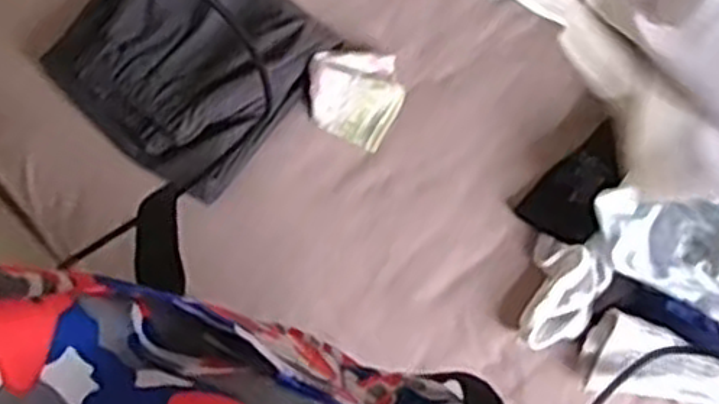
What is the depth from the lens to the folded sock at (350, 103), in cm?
95.1
